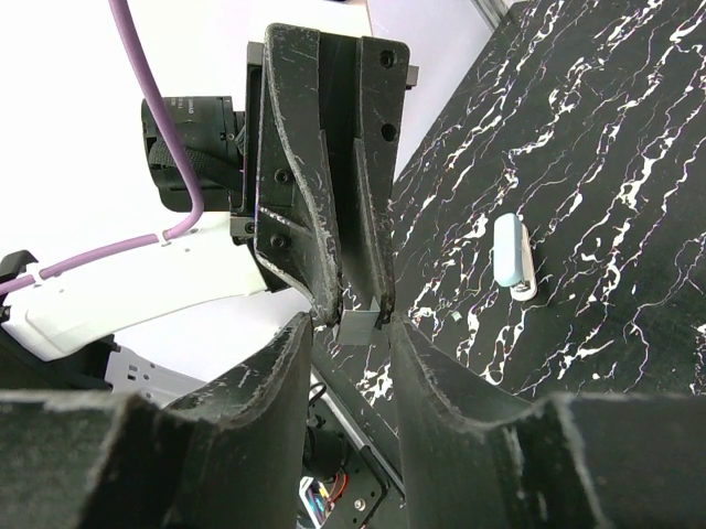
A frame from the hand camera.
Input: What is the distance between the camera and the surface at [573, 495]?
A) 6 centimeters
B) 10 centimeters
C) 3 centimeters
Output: C
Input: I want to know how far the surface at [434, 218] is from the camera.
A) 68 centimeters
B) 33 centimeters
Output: A
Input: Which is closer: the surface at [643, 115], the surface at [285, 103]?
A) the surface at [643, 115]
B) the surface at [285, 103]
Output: B
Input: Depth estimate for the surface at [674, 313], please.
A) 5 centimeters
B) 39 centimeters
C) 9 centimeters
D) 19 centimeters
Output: B
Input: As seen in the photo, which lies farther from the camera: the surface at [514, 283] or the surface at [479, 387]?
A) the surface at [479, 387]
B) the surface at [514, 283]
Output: B
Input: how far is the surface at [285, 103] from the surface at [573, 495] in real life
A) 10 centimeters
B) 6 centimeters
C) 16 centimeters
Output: C
